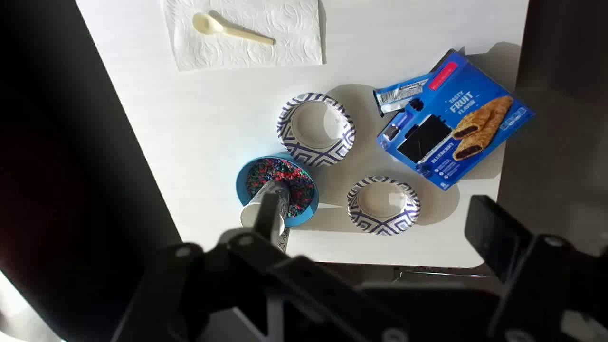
- Please tell me the depth of the desk located at (214, 128) as seen from the camera. [millimeters]
= 733
- At what distance from the camera does the bar located at (401, 94) appear? [millimeters]
= 591
- Could a parallel gripper set to 300 mm close around the blue box located at (451, 121)? (yes/no)
= yes
- camera to the blue box located at (451, 121) distance pls
[millimeters]
= 578
